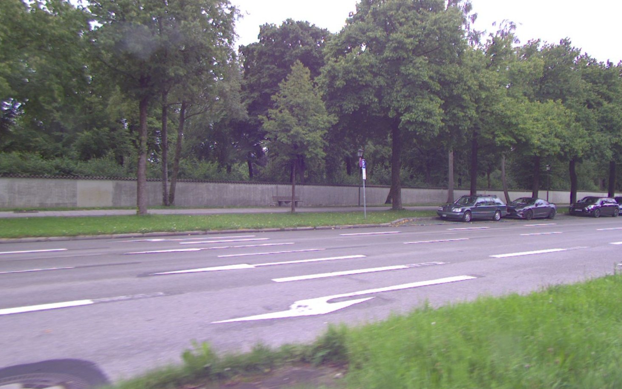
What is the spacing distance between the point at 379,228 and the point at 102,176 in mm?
18944

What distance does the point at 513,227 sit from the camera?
17.6 m

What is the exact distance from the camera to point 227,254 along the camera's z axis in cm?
911

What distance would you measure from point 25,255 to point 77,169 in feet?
65.2

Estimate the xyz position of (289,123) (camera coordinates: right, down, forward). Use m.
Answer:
(-1.07, -3.32, 20.25)

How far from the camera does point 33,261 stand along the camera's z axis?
26.3ft

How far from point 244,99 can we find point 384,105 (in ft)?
39.5

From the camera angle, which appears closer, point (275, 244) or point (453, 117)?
point (275, 244)

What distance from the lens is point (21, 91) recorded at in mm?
15055

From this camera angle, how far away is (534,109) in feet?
92.5

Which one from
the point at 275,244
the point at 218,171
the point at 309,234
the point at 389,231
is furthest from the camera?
the point at 218,171

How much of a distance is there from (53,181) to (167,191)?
6.77 m

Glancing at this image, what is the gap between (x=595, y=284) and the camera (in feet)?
17.4

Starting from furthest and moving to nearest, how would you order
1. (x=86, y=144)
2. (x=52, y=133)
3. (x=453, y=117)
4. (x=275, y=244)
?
(x=52, y=133) > (x=86, y=144) > (x=453, y=117) > (x=275, y=244)

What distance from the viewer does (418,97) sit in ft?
72.9

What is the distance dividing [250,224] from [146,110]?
6.97 meters

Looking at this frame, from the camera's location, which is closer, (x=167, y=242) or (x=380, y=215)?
(x=167, y=242)

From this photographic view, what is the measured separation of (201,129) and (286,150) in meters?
16.0

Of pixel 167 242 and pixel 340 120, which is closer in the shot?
pixel 167 242

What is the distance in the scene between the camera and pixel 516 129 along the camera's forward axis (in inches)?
1008

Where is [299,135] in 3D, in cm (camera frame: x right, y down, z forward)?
(-61, -277, 2060)

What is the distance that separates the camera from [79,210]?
1901 cm

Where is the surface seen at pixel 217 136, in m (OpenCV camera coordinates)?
(-8.33, -4.96, 36.81)
